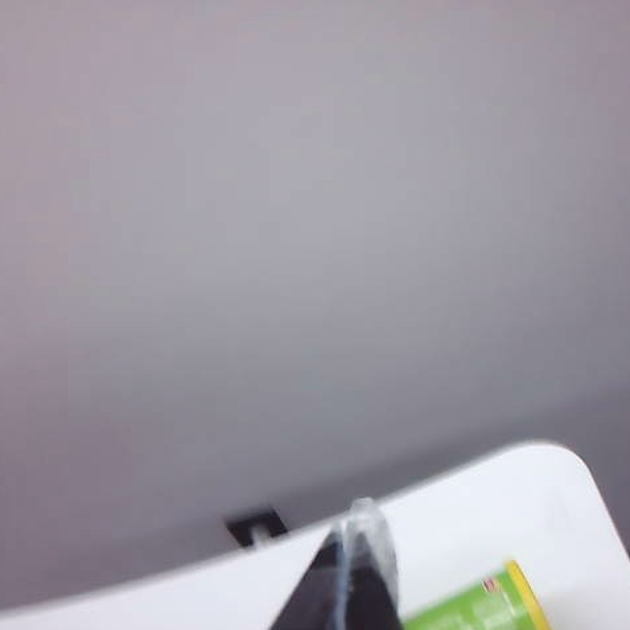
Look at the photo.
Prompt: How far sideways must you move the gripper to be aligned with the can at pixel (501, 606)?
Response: 6.6cm right

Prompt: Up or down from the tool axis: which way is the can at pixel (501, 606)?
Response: down

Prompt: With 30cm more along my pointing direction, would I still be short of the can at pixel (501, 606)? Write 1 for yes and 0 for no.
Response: 0

